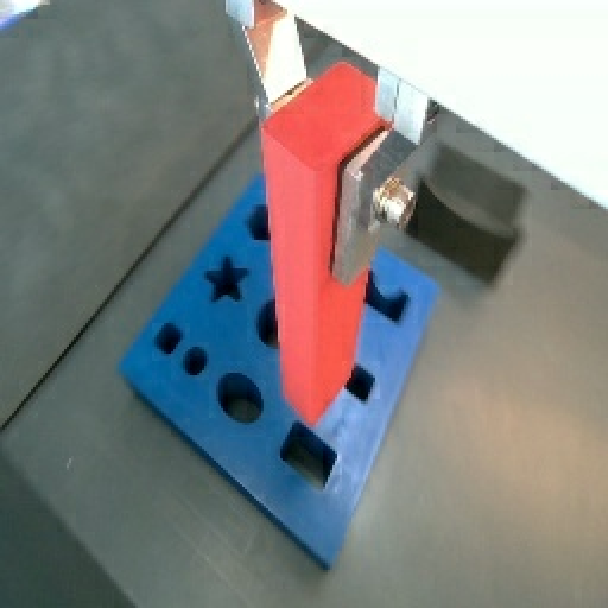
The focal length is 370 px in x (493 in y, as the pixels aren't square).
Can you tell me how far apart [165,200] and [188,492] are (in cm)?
26.8

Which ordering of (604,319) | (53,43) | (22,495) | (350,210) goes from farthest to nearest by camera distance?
(604,319)
(53,43)
(22,495)
(350,210)

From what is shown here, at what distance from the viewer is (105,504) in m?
0.339

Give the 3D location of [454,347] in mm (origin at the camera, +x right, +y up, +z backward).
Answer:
(174, -34, -408)

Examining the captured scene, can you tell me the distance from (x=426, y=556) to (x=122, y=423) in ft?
0.990

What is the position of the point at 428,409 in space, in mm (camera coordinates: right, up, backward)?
(135, -79, -379)

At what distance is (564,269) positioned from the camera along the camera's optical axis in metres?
0.453

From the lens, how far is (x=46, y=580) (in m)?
0.268

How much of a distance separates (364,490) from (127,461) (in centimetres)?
22.7

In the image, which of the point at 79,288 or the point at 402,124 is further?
the point at 79,288

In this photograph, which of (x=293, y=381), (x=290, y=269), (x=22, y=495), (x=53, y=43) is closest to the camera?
(x=290, y=269)

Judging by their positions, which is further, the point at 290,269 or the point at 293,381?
the point at 293,381

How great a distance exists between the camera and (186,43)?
477 millimetres

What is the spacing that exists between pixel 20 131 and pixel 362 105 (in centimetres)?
39.1

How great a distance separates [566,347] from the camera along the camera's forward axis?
1.344 ft

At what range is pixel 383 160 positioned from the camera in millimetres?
110

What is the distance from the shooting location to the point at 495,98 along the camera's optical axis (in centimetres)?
7.0

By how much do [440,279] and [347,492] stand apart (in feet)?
0.784

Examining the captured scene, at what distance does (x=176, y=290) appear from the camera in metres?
0.373

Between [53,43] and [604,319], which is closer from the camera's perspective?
[53,43]

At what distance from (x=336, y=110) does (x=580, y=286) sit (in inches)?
18.04

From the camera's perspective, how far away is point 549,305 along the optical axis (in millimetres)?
432

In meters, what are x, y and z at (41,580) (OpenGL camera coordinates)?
(-0.184, -0.148, -0.265)
